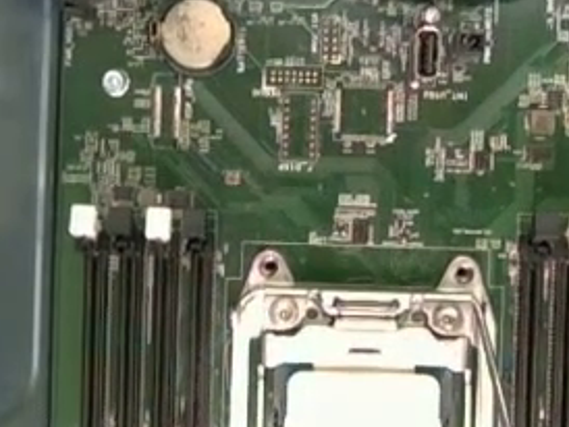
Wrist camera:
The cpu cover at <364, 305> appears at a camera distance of 23.2 centimeters.
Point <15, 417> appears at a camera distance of 22.3 centimeters.
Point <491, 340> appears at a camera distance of 23.4 centimeters.
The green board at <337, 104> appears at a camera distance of 23.7 centimeters.
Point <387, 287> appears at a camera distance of 23.7 centimeters.
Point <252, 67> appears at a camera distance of 23.8 centimeters.
